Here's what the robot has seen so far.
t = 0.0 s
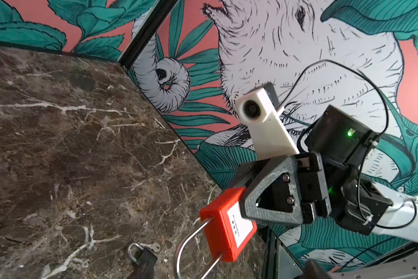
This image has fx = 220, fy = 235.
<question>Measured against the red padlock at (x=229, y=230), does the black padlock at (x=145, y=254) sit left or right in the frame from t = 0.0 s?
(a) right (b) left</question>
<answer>b</answer>
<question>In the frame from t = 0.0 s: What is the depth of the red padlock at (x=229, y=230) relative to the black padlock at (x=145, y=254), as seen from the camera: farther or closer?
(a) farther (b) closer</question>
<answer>b</answer>
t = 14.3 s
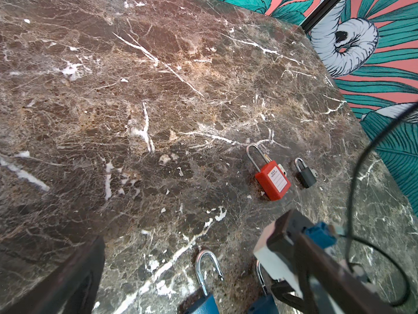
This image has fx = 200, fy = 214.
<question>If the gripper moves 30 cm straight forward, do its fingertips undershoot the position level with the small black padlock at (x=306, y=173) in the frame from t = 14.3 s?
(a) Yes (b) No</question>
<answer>b</answer>
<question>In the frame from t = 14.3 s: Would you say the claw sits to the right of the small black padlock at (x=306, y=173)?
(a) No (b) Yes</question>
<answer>a</answer>
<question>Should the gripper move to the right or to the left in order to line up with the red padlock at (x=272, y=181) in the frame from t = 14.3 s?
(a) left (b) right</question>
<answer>b</answer>
